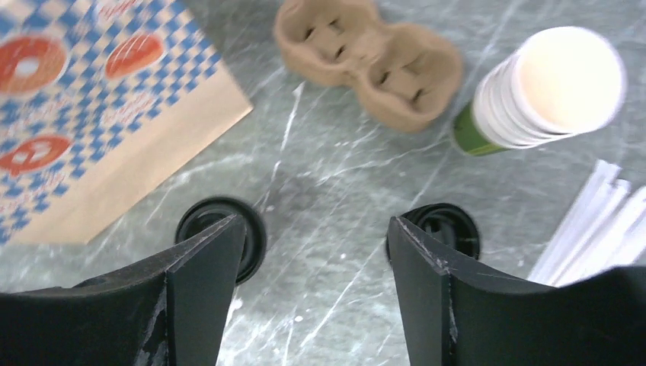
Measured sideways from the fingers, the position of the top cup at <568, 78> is 207 mm right.
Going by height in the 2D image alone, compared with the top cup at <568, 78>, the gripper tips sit lower.
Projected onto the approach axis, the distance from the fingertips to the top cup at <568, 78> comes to 163 mm.
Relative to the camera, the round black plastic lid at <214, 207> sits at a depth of 314 mm.
